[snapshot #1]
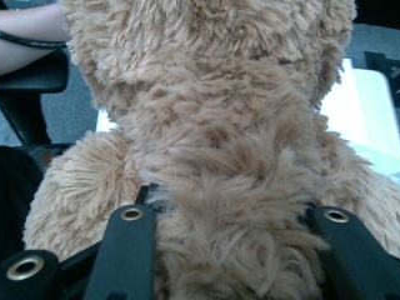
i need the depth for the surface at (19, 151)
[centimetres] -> 52.3 cm.
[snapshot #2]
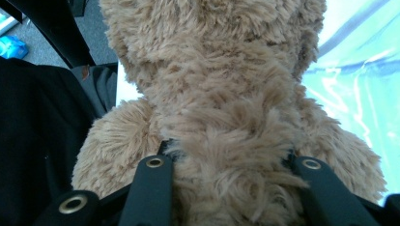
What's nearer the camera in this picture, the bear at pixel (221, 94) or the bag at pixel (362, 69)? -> The bear.
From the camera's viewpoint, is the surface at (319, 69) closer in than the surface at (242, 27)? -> Nope.
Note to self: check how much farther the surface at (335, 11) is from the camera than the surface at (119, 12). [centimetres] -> 20.1 cm.
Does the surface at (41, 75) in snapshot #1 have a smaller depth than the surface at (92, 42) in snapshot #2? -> Yep.
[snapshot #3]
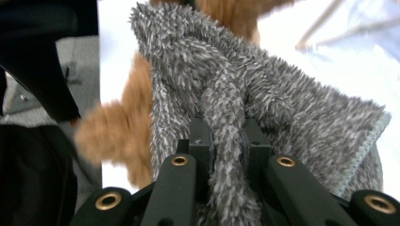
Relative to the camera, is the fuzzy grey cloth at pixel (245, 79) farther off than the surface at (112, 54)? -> Nope.
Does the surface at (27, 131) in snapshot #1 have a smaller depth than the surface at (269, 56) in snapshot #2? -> Nope.
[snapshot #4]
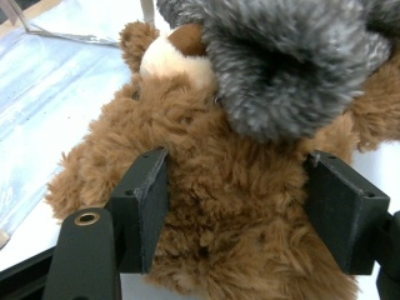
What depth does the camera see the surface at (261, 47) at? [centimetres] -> 9.8 cm.
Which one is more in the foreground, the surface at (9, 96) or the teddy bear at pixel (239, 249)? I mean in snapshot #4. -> The teddy bear at pixel (239, 249).
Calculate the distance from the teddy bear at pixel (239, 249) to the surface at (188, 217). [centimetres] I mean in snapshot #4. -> 2.0 cm.
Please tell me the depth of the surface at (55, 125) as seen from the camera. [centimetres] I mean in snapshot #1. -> 113.4 cm.
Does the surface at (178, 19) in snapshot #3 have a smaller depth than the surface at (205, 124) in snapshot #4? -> Nope.
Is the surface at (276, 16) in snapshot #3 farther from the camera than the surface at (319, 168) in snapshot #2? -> Yep.
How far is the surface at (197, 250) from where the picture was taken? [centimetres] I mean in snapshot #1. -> 6.8 cm.
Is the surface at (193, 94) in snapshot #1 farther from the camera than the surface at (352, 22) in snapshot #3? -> Nope.
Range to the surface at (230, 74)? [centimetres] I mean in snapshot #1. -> 8.4 cm.
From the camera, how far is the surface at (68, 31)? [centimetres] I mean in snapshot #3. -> 33.7 cm.
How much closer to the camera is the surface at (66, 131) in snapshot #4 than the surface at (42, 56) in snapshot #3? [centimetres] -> 11.8 cm.
